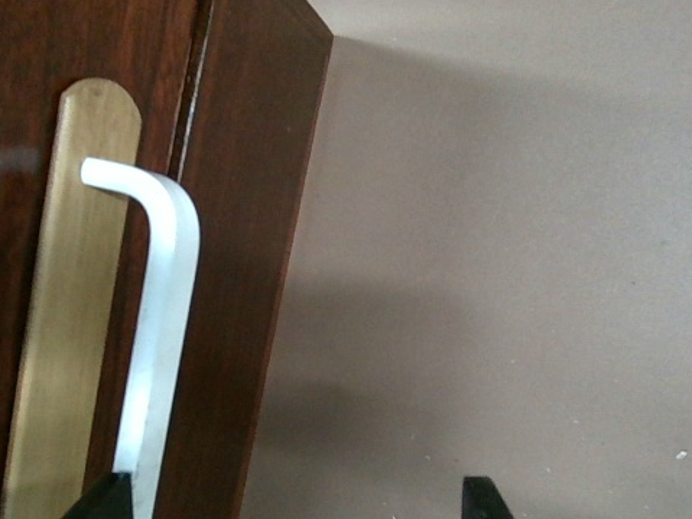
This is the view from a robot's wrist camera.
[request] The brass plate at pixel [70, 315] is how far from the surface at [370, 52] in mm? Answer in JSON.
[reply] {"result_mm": 200}
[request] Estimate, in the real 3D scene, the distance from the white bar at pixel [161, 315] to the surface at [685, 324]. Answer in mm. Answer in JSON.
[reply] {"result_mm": 216}
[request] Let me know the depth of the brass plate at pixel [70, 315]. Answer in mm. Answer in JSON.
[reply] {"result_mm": 148}
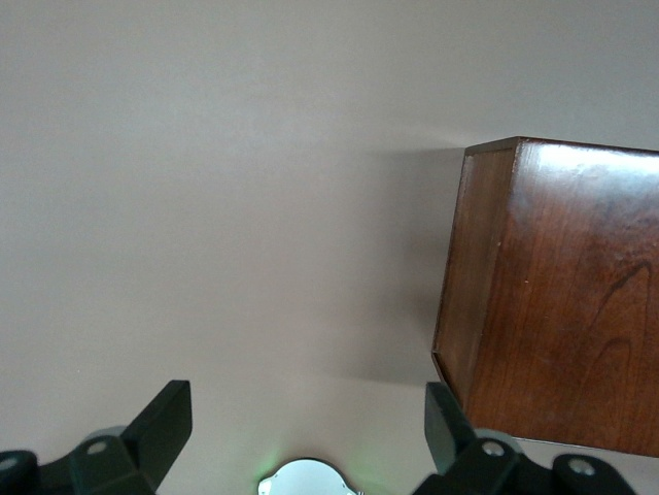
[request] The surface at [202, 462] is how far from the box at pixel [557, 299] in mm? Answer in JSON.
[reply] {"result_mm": 683}
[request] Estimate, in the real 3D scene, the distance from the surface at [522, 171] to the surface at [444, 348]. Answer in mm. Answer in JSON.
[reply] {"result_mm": 304}
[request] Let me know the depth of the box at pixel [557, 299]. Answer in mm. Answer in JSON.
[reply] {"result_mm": 436}
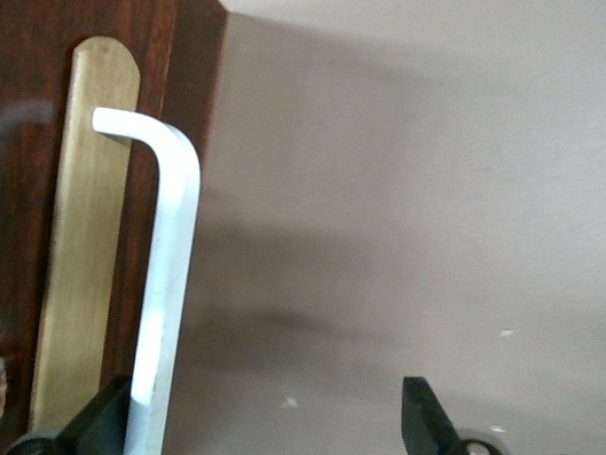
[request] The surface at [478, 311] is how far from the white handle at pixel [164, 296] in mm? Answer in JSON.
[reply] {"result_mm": 184}
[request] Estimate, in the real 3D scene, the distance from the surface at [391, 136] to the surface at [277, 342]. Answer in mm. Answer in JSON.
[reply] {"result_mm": 142}
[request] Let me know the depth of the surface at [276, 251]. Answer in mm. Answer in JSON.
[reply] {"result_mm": 276}
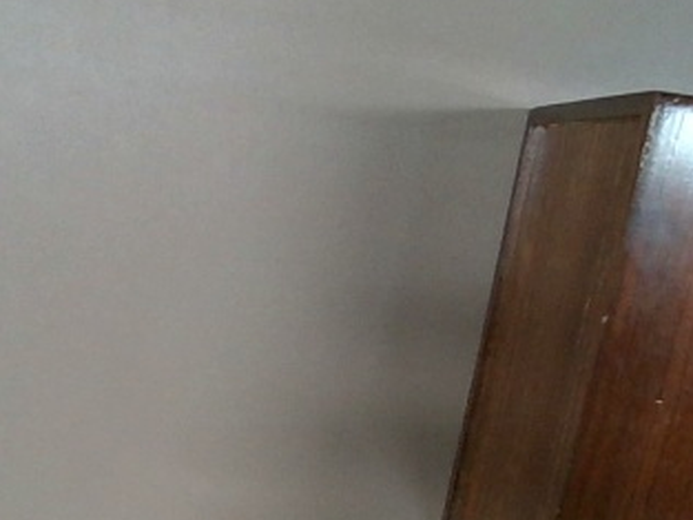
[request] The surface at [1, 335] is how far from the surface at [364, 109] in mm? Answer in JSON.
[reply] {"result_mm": 326}
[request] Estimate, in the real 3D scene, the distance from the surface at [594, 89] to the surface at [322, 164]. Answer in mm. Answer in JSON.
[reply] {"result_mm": 200}
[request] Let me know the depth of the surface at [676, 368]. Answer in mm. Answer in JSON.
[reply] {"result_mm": 461}
